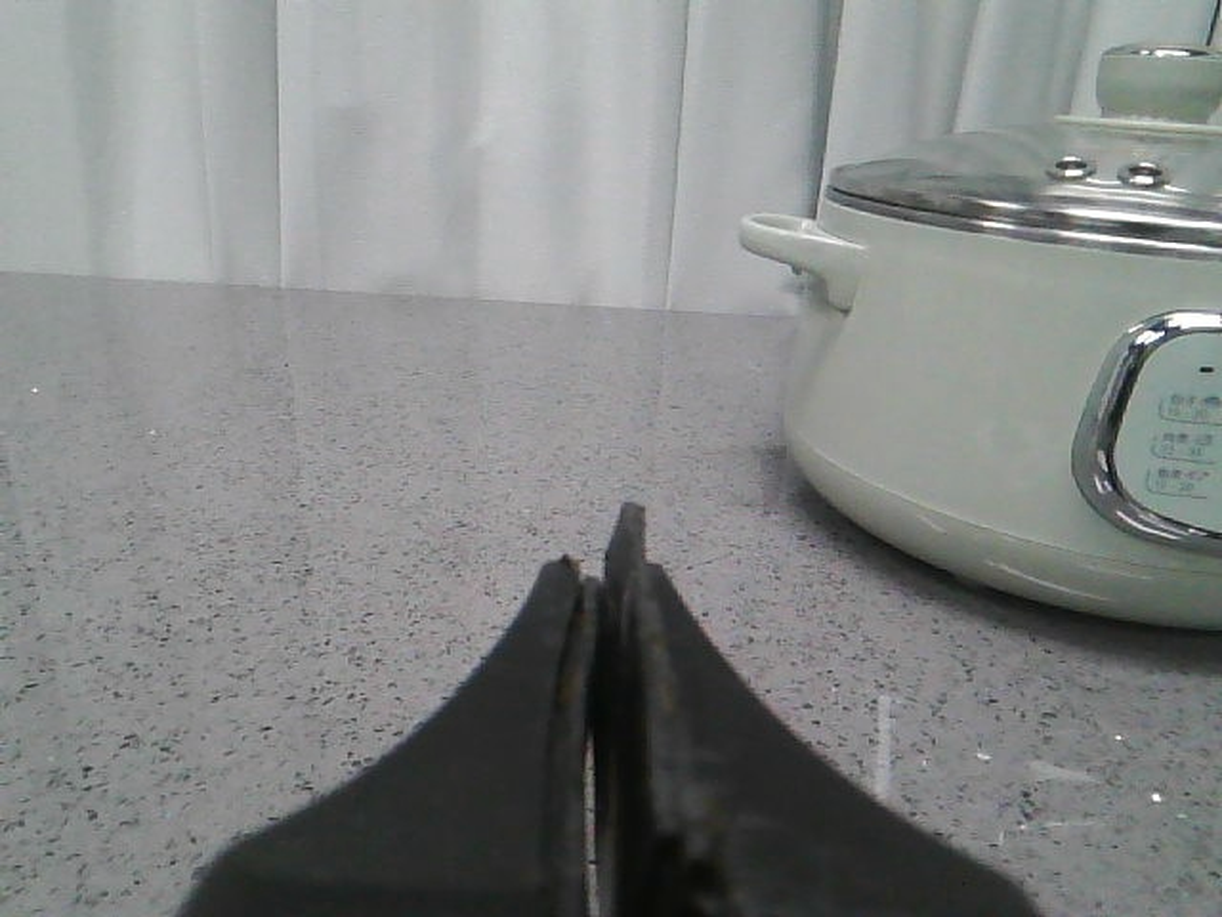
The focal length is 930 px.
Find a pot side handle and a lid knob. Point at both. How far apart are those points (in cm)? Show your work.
Pot side handle: pixel (791, 239), depth: about 34.7 cm
Lid knob: pixel (1148, 81), depth: about 34.8 cm
Gap in the image plane: about 14.4 cm
Depth gap = 34.8 - 34.7 = 0.1 cm
Total distance = sqrt(gap in the image plane^2 + depth gap^2) = sqrt(14.4^2 + 0.1^2) = 14.4 cm
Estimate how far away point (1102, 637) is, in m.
0.320
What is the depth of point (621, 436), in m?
0.485
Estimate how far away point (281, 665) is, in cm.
27.9
